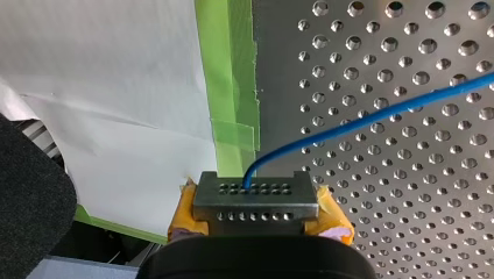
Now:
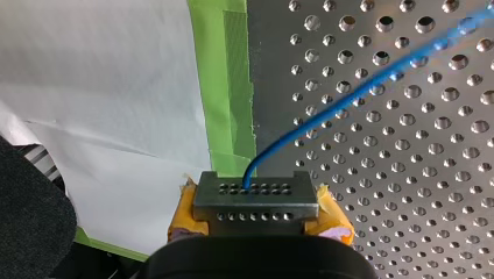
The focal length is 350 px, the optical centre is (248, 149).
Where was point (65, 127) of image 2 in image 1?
[63, 100]
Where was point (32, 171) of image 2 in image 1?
[30, 147]
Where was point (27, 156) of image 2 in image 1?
[25, 132]
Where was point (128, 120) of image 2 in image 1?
[127, 89]
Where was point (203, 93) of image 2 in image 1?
[204, 56]
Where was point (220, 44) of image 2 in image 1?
[222, 1]
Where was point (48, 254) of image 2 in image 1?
[48, 230]
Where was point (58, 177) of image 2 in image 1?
[58, 154]
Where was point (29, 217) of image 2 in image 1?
[28, 194]
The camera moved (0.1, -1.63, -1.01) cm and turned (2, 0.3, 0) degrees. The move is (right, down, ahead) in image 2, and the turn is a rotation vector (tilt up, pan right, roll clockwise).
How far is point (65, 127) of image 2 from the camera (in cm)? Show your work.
Match in image 1: (63, 100)
Lens distortion: small
With the camera's turn undone = (63, 100) rotated by (-2, -0.3, 0) degrees = (61, 112)
Disparity in y = 112 - 127 = -15 px
Pixels from centre = 112 - 149 = -37 px
Depth = (focal length * move down - pixels from centre * move ahead) / disparity = (350 * (-1.63) - (-37) * (-1.01)) / (-15) = (-570.5 - 37.37) / (-15) = -607.87 / (-15) = 40.5 cm
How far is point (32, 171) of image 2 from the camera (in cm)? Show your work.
Match in image 1: (30, 147)
Lens distortion: small
With the camera's turn undone = (30, 147) rotated by (-2, -0.3, 0) degrees = (27, 159)
Disparity in y = 159 - 171 = -12 px
Pixels from centre = 159 - 149 = 10 px
Depth = (focal length * move down - pixels from centre * move ahead) / disparity = (350 * (-1.63) - 10 * (-1.01)) / (-12) = (-570.5 - (-10.1)) / (-12) = -560.4 / (-12) = 46.7 cm
